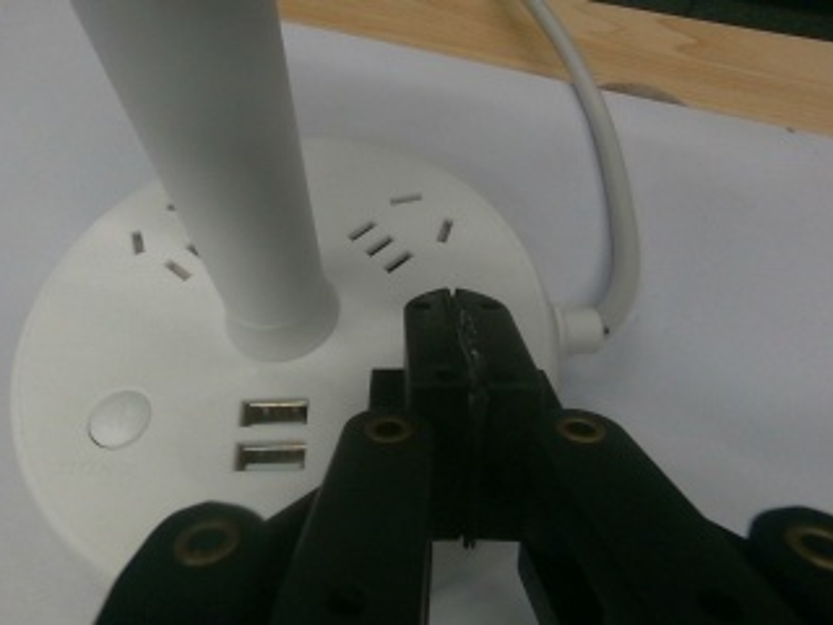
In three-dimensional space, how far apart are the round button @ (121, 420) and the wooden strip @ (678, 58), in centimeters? The distance is about 26.9 centimeters.
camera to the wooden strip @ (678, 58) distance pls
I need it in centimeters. Estimated at 25.4 centimeters.
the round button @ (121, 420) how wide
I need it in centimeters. 1.2 centimeters, roughly.
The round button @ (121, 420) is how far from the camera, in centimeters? About 11.0 centimeters from the camera.
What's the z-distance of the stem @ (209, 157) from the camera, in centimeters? Approximately 7.6 centimeters.
